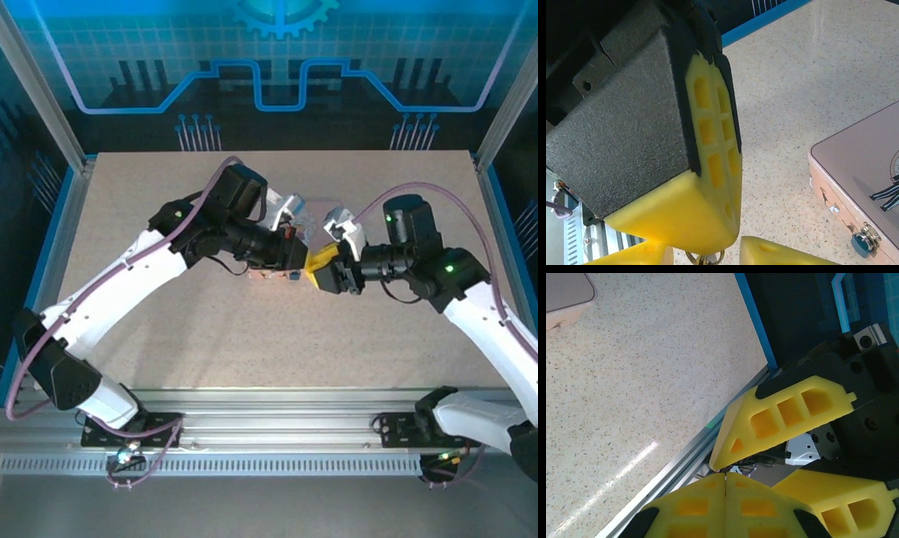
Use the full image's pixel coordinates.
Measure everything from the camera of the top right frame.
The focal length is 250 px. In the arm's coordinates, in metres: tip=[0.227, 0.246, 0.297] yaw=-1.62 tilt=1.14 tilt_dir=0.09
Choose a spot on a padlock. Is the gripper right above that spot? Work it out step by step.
Padlock: at (861, 242)
Going straight down, the gripper lands at: (706, 248)
Gap right in the image ≈ 0.118 m
Gap up in the image ≈ 0.067 m
Image right, in the arm's axes = (cos(yaw), sin(yaw)) = (cos(-1.62), sin(-1.62)) = (-0.049, -0.999)
Image up, in the arm's axes = (-sin(yaw), cos(yaw)) = (0.999, -0.049)
Move = gap right * image right + gap up * image up = 0.118 * (-0.049, -0.999) + 0.067 * (0.999, -0.049) = (0.061, -0.121) m
New position = tip + move = (0.227, 0.246) + (0.061, -0.121) = (0.288, 0.125) m
Distance to move = sqrt(0.061^2 + (-0.121)^2) = 0.136 m
Lined up (within 0.02 m)? 0.136 >= 0.02, so no
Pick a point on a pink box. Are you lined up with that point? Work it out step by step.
Pink box: at (835, 197)
Going straight down, the gripper lands at: (706, 248)
Gap right in the image ≈ 0.105 m
Gap up in the image ≈ 0.121 m
Image right, in the arm's axes = (cos(yaw), sin(yaw)) = (cos(-1.62), sin(-1.62)) = (-0.049, -0.999)
Image up, in the arm's axes = (-sin(yaw), cos(yaw)) = (0.999, -0.049)
Move = gap right * image right + gap up * image up = 0.105 * (-0.049, -0.999) + 0.121 * (0.999, -0.049) = (0.116, -0.111) m
New position = tip + move = (0.227, 0.246) + (0.116, -0.111) = (0.343, 0.135) m
Distance to move = sqrt(0.116^2 + (-0.111)^2) = 0.161 m
Lined up (within 0.02 m)? 0.161 >= 0.02, so no
